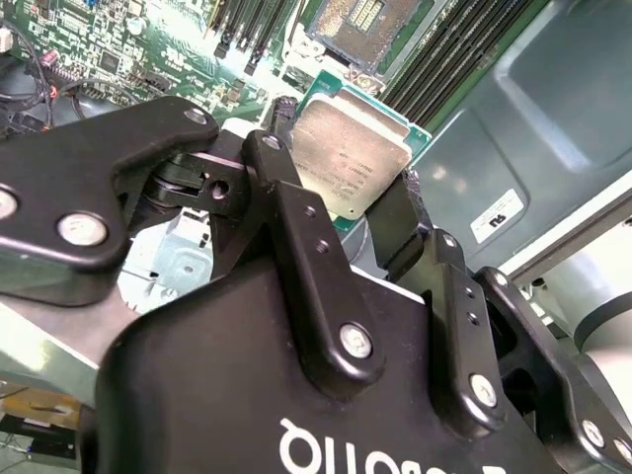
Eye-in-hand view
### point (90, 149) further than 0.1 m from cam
no

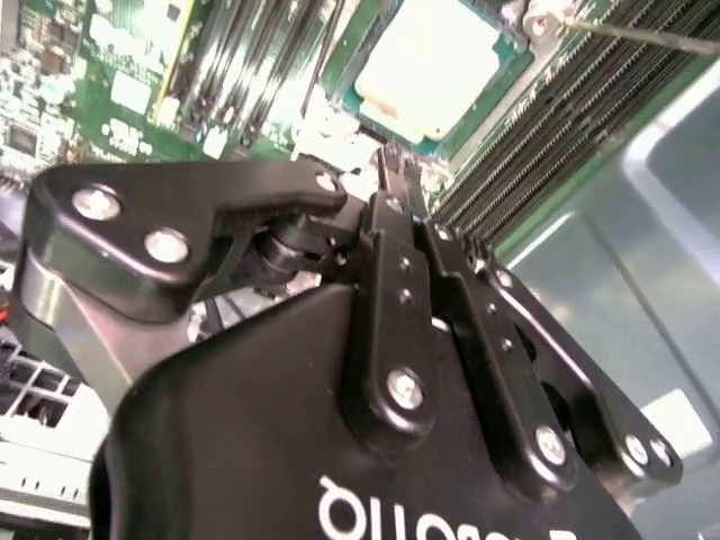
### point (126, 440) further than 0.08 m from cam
no

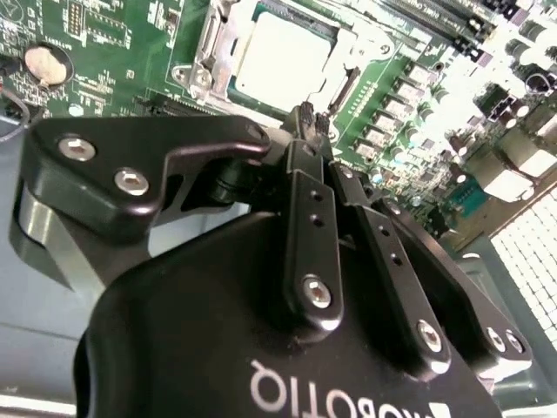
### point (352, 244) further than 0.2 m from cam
no

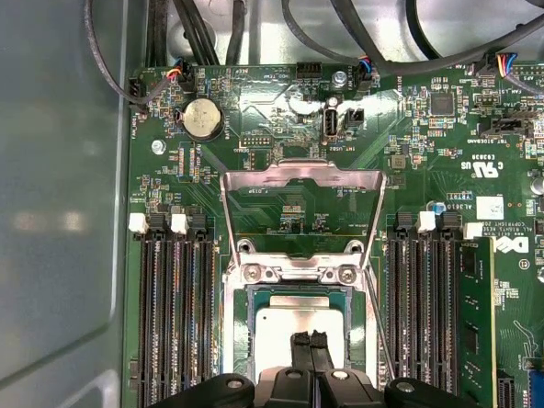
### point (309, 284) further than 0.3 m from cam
no

